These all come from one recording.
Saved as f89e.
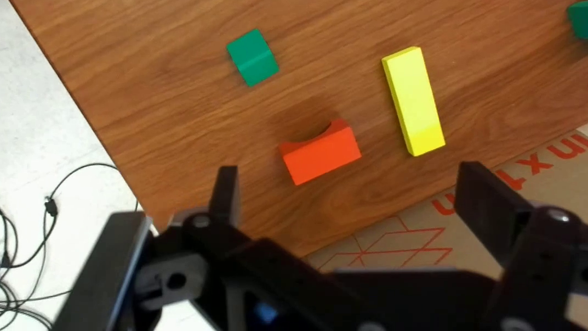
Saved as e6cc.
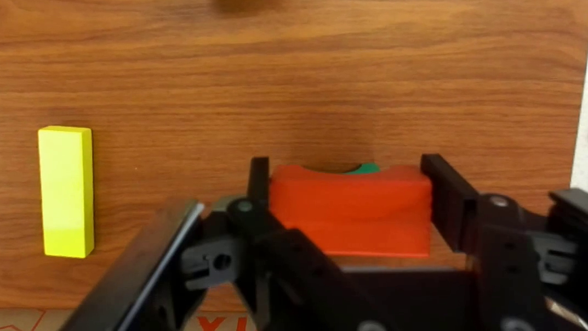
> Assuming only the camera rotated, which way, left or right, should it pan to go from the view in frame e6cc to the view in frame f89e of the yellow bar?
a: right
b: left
b
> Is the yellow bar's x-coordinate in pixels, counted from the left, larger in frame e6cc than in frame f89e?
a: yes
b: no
b
